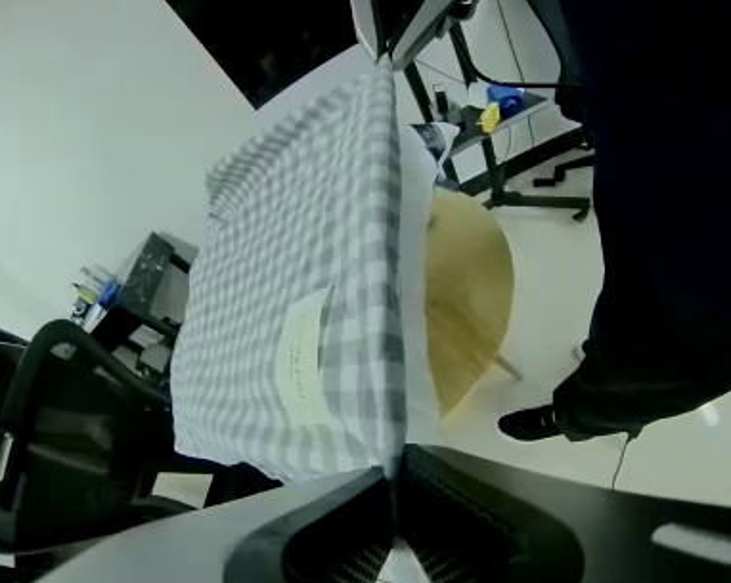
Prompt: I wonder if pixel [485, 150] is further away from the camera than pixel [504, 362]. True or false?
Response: True

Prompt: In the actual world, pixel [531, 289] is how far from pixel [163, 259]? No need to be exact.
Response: 170 cm

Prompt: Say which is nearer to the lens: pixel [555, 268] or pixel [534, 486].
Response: Pixel [534, 486]

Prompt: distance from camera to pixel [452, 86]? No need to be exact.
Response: 103 cm

